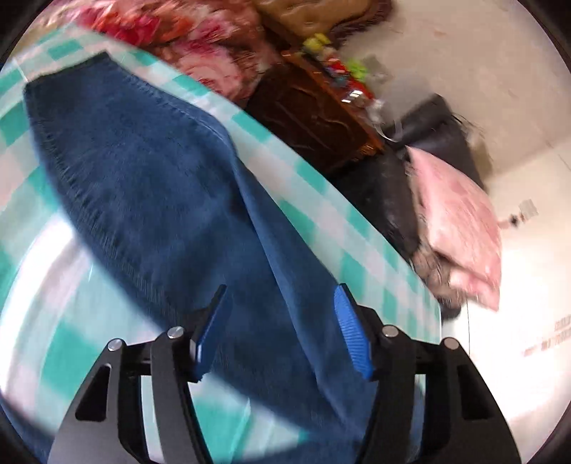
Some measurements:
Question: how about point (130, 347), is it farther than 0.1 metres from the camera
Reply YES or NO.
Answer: NO.

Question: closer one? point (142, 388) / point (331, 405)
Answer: point (142, 388)

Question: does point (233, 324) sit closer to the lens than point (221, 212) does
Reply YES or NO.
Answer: YES.

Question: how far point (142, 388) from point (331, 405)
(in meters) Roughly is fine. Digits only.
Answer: 0.18

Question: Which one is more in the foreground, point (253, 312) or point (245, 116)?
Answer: point (253, 312)

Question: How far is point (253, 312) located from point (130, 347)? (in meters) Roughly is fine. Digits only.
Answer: 0.12

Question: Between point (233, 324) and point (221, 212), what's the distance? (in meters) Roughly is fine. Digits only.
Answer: 0.10

